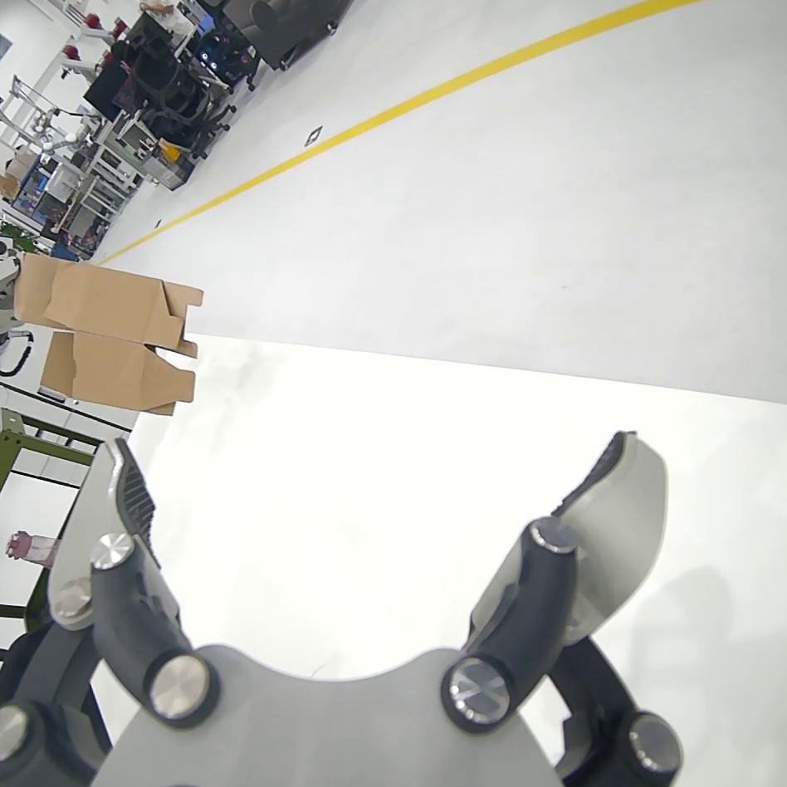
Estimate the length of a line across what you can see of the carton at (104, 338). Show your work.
Physical size: about 15.3 cm
Edges: (92, 401), (118, 271)
Apparent size = sqrt((118 - 92)^2 + (401 - 271)^2) = 133 px
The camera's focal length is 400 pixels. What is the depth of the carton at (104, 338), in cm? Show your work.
Distance from the camera = focal length * physical size / apparent size = 400 * 15.3 / 133 = 46.0 cm
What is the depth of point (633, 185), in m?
0.957
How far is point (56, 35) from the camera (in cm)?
457.7
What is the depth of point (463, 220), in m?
1.311
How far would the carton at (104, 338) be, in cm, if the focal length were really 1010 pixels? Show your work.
Distance from the camera = focal length * physical size / apparent size = 1010 * 15.3 / 133 = 116.2 cm
